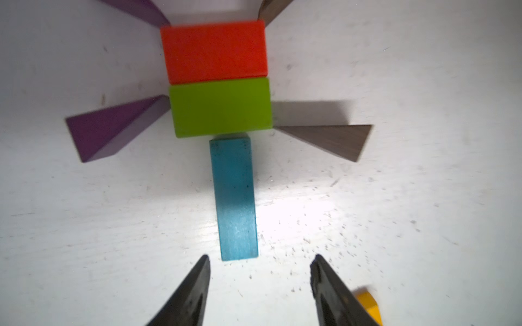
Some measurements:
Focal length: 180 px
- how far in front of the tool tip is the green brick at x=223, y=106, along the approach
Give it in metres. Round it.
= 0.05
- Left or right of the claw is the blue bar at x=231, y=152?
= left
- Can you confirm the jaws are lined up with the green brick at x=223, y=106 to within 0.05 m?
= no
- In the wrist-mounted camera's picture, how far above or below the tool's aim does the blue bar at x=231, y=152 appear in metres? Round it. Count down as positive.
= -0.03
